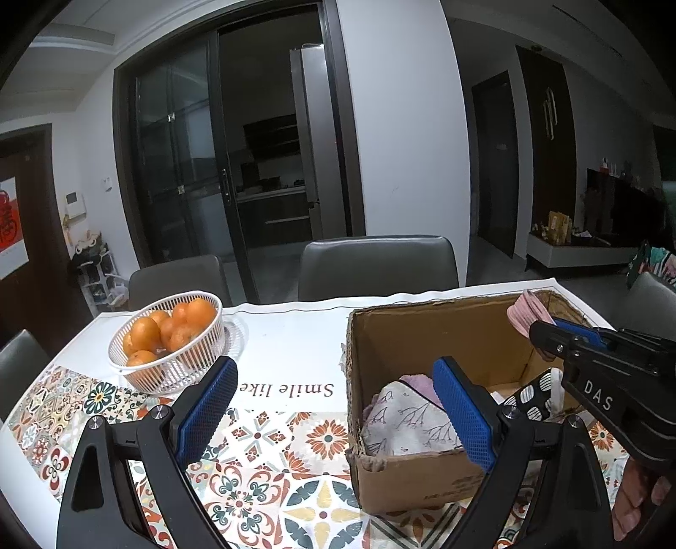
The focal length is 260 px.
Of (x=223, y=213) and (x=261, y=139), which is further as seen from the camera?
(x=261, y=139)

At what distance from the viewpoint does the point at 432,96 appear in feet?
3.203

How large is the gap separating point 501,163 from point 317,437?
3.224 metres

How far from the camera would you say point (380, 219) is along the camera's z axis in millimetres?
1294

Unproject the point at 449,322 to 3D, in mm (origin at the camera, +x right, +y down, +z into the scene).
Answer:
(111, 35, 235)

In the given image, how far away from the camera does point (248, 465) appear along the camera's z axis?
0.784 ft

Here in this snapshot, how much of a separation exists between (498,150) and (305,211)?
2510 millimetres

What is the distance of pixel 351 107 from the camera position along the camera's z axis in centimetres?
104.1

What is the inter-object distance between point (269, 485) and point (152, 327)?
35.0cm

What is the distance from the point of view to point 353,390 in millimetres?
163

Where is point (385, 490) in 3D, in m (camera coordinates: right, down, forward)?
(0.033, 0.133, 0.130)

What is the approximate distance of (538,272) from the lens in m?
1.954

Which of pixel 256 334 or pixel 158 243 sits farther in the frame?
pixel 158 243

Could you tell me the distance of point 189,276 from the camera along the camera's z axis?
0.619m

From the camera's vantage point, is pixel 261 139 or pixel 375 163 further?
pixel 261 139

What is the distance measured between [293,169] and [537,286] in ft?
10.662

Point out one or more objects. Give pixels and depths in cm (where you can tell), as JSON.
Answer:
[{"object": "small lilac cloth", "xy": [416, 382]}, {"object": "patterned tablecloth", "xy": [271, 477], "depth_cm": 22.4}, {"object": "white slotted basket", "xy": [169, 342], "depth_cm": 39.7}]

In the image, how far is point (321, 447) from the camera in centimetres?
26.0
